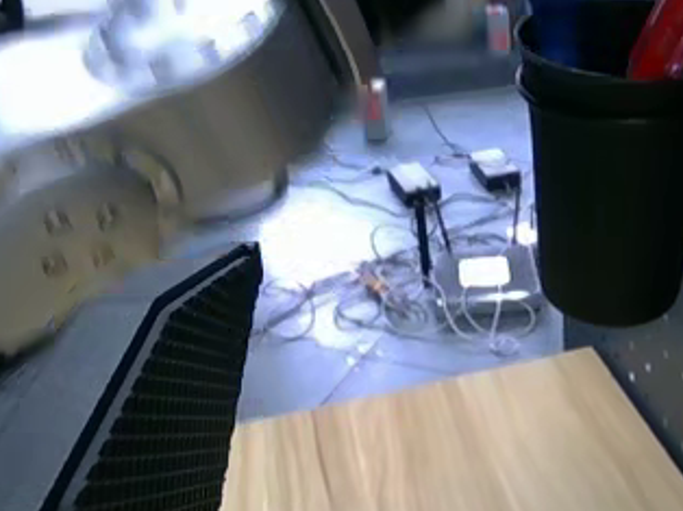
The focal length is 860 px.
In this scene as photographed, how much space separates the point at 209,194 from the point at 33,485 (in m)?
0.158

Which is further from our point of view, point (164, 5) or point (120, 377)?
point (164, 5)

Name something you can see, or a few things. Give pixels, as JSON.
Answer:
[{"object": "black cup", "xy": [614, 192]}]

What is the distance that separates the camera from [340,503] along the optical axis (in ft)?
1.662

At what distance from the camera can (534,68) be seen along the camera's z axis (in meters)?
0.281

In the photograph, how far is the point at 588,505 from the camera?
46.5 cm

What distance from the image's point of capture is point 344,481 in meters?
0.522

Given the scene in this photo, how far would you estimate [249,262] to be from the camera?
103 mm

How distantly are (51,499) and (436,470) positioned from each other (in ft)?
1.537

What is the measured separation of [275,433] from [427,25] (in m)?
0.386

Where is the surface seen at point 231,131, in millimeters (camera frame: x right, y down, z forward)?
(-26, -30, 210)

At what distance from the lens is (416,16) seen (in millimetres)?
232

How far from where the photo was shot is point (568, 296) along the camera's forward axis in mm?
332

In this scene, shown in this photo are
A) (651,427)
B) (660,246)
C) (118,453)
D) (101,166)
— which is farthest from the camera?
(651,427)

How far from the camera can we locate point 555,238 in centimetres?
32.2

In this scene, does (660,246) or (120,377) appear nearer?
(120,377)

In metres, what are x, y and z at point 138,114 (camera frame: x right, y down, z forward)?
(-0.045, -0.032, 0.201)

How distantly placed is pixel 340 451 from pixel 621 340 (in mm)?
189
